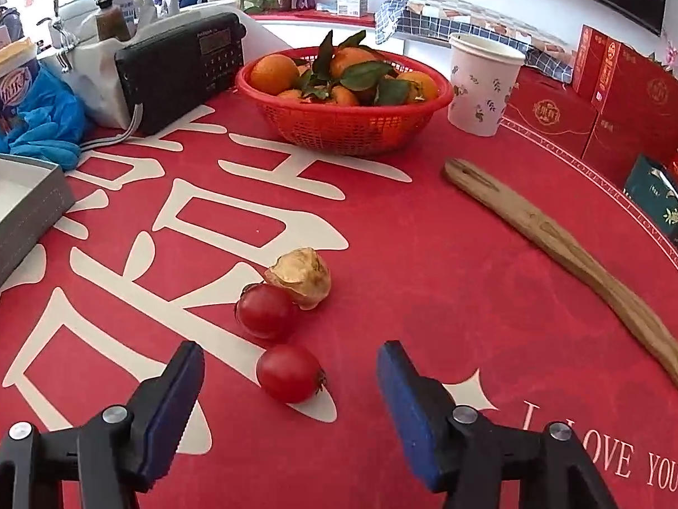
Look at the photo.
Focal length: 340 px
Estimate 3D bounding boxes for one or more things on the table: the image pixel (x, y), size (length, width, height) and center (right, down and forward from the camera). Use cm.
red cherry tomato: [289, 374], [2.2, 2.0, 2.1], [-1.8, 4.7, 12.4] cm
red cherry tomato: [265, 311], [2.3, 2.0, 2.0], [-3.0, 2.7, 14.2] cm
brown dried fruit: [302, 272], [2.4, 2.2, 2.4], [-1.7, 1.4, 15.3] cm

